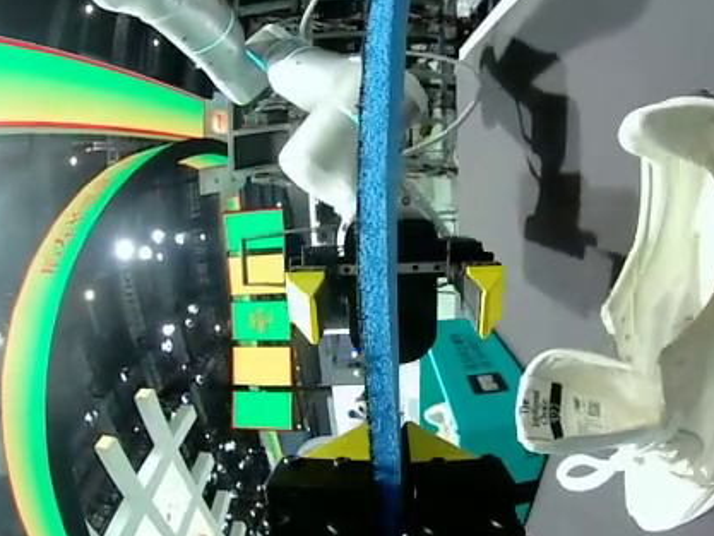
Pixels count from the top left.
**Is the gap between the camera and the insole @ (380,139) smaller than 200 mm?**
Yes

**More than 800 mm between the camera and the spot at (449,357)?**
No

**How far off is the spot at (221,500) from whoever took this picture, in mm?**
Its depth is about 6231 mm.

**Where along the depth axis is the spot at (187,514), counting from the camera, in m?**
The camera is 4.643 m from the spot at (187,514).

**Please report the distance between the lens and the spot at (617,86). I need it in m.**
The depth is 0.250 m.

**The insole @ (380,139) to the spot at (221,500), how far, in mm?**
Straight line: 8452 mm.

